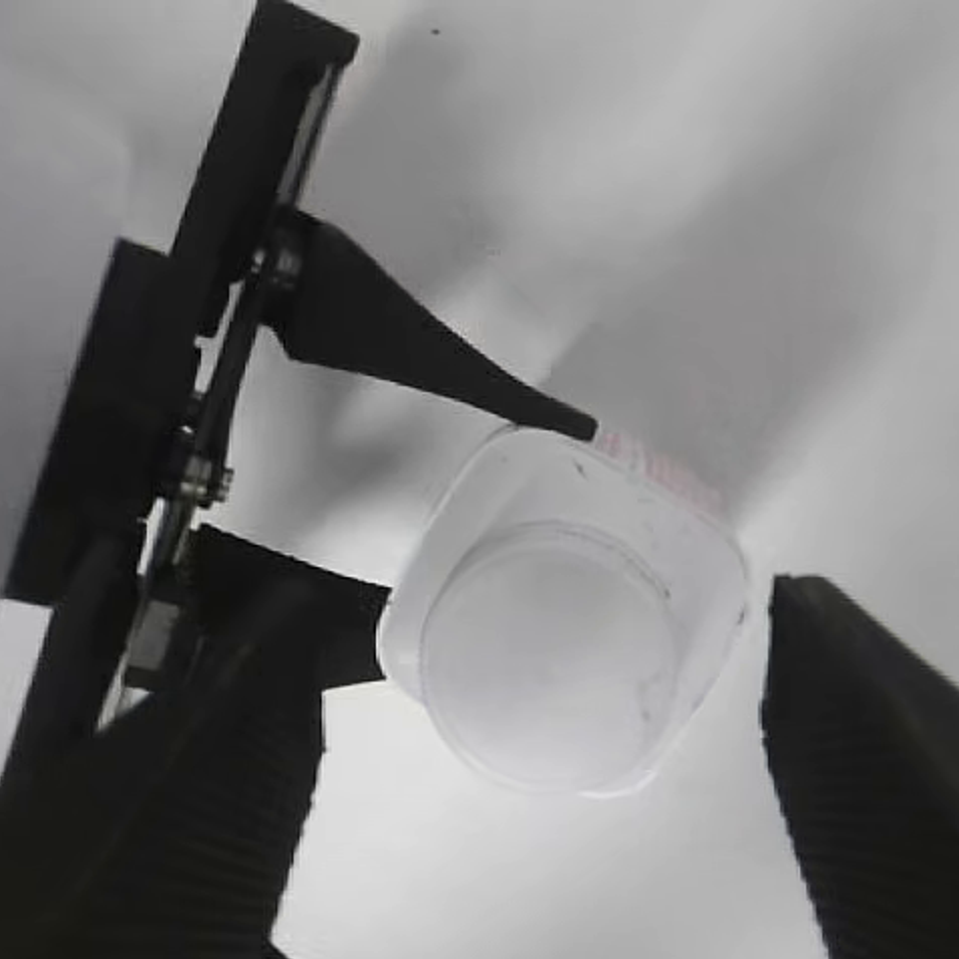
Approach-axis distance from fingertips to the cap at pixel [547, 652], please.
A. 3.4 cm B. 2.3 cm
B. 2.3 cm
